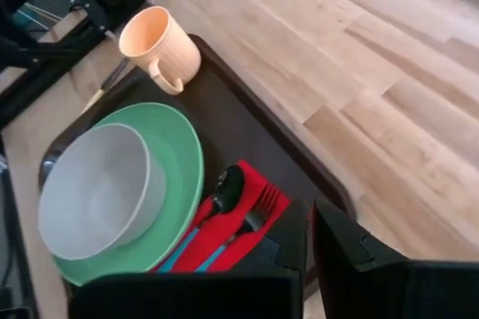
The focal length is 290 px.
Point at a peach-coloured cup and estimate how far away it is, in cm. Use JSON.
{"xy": [159, 47], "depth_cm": 37.9}
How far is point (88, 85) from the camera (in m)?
0.55
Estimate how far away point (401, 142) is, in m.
0.32
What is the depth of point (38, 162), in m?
0.52
